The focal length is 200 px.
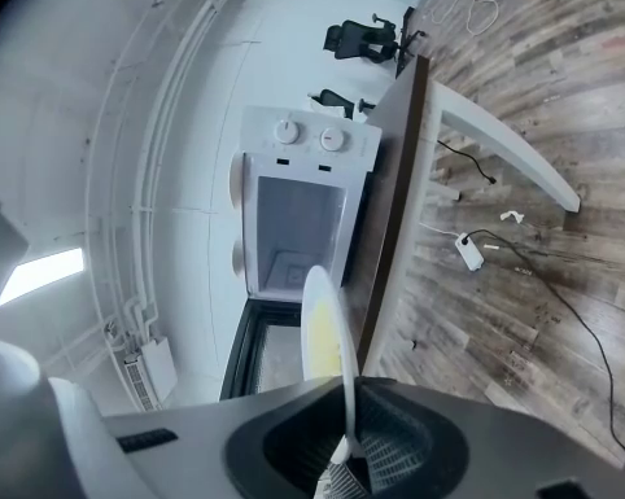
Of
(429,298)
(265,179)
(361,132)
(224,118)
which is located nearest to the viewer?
(361,132)

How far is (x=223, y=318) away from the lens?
2530 millimetres

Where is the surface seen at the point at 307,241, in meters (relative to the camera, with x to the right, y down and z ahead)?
(-0.017, -0.028, 0.706)

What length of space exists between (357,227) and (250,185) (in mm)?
235

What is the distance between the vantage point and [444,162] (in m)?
1.16

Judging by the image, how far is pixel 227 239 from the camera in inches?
94.10

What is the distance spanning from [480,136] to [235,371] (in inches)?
26.41

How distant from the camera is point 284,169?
0.37 metres

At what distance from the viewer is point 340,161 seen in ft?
1.09

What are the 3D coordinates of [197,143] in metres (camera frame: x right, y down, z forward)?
(-1.439, -1.322, 2.222)

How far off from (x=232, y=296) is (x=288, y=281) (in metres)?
2.20

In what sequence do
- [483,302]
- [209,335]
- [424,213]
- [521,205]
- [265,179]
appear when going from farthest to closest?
[209,335]
[424,213]
[483,302]
[521,205]
[265,179]

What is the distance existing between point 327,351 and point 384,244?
196mm

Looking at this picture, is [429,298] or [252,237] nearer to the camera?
[252,237]

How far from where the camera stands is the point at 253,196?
38.7cm

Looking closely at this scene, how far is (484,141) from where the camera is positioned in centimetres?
29.5

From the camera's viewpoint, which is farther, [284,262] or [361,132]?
[284,262]

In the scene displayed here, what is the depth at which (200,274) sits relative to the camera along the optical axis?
244.3 centimetres

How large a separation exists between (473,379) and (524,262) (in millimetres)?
616

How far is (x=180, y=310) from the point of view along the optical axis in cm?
251.2

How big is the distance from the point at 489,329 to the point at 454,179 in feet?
3.09

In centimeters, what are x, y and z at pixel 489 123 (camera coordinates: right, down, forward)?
(32.7, -26.7, 26.0)

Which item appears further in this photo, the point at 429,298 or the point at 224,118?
the point at 224,118
